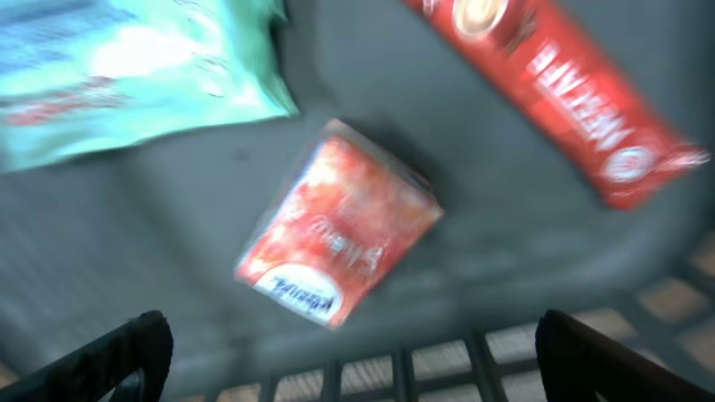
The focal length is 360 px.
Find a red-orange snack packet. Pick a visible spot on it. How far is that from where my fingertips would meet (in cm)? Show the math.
Where the fingertips would meet: at (354, 330), depth ≈ 9.5 cm
Red-orange snack packet: at (359, 210), depth ≈ 13.6 cm
Ahead = object depth - fingertip depth = 13.6 - 9.5 = 4.1 cm
Right of the fingertips ≈ 0.1 cm
Down from the fingertips ≈ -3.1 cm
Distance = √(ahead² + right² + down²) = √(4.1² + 0.1² + (-3.1)²) = 5.1 cm
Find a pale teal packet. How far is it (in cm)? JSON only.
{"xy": [127, 72], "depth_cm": 12.1}
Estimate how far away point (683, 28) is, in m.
0.125
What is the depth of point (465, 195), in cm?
16.1
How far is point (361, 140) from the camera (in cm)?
15.0
